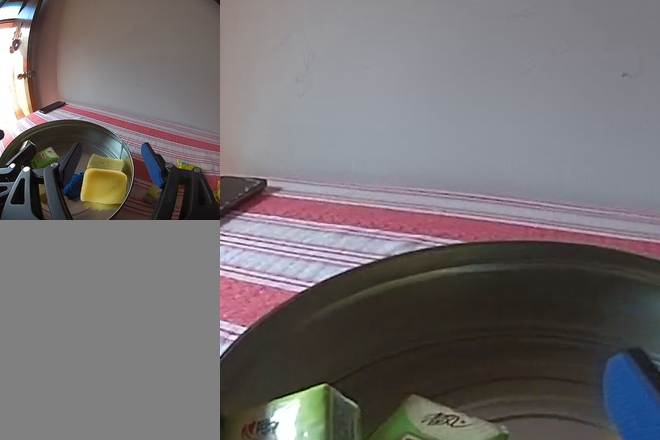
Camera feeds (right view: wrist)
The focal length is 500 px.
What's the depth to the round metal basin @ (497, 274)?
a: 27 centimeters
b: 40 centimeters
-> a
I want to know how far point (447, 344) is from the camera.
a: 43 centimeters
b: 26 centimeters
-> b
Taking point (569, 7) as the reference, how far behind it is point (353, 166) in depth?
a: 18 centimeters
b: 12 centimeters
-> b
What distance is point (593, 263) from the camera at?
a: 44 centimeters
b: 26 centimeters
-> b
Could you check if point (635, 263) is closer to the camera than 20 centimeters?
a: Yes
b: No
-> b
